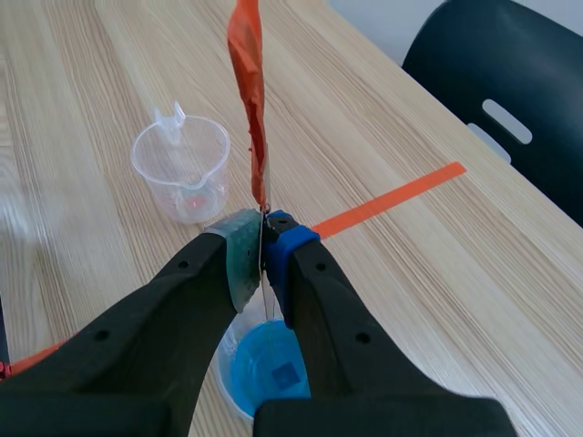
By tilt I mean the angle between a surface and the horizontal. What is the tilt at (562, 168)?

81°

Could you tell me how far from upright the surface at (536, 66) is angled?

32°

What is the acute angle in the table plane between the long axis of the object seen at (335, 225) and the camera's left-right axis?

29°

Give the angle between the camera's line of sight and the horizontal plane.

58°

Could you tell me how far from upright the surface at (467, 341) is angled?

90°

